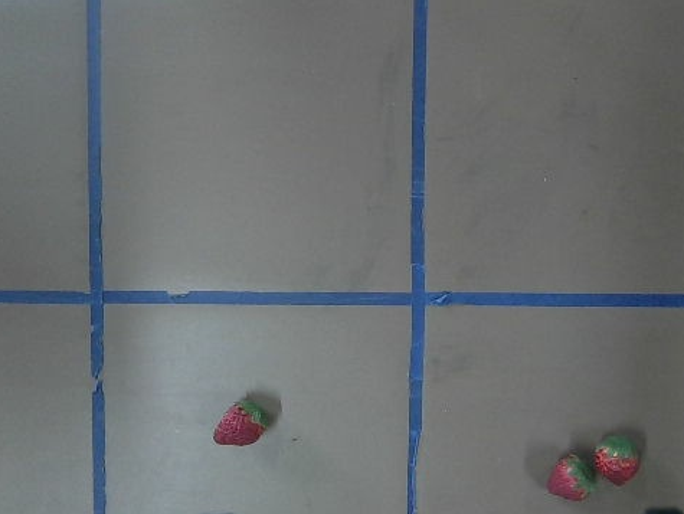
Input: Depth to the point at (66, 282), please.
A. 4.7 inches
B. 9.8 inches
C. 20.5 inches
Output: C.
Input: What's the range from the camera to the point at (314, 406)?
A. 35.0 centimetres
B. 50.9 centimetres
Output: B.
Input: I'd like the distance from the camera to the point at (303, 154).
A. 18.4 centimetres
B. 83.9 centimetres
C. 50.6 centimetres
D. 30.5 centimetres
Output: C.
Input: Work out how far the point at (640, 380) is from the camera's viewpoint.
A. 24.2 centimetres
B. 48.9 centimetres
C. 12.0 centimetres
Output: B.
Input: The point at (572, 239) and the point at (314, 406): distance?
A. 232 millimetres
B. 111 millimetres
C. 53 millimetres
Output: A.
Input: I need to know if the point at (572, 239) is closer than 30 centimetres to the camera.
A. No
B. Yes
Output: A.
